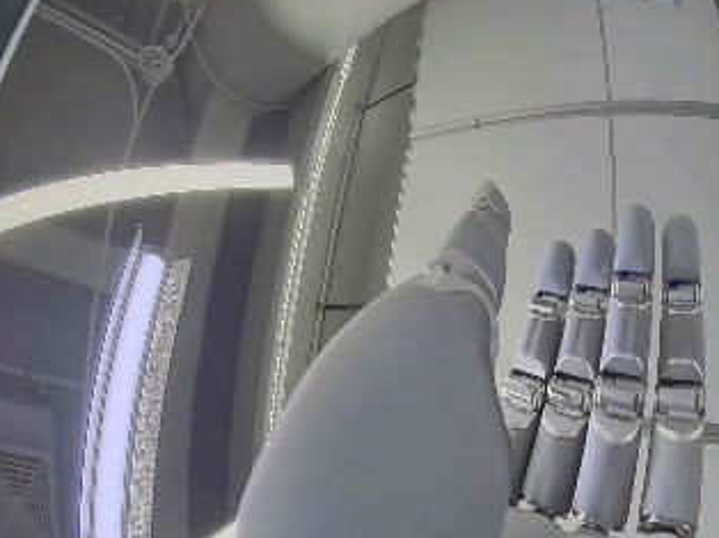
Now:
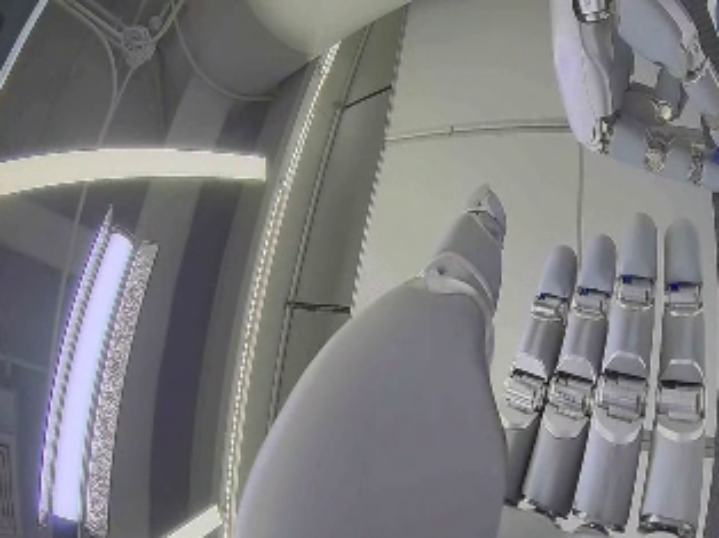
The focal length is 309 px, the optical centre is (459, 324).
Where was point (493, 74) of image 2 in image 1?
[517, 62]
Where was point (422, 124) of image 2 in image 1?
[447, 119]
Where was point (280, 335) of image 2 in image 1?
[312, 339]
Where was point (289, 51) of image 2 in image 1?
[307, 56]
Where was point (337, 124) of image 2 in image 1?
[360, 126]
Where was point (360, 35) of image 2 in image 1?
[377, 34]
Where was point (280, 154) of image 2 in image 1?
[305, 160]
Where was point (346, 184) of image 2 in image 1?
[373, 184]
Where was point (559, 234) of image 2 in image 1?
[595, 223]
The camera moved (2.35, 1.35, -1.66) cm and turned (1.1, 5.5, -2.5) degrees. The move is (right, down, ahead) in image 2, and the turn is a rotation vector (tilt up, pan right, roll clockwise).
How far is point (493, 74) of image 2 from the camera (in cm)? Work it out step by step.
Match in image 1: (517, 62)
Lens distortion: too large to triangulate
Estimated depth ≈ 108.0 cm
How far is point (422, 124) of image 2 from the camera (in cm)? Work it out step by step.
Match in image 1: (447, 119)
Lens distortion: too large to triangulate
Estimated depth ≈ 120.2 cm
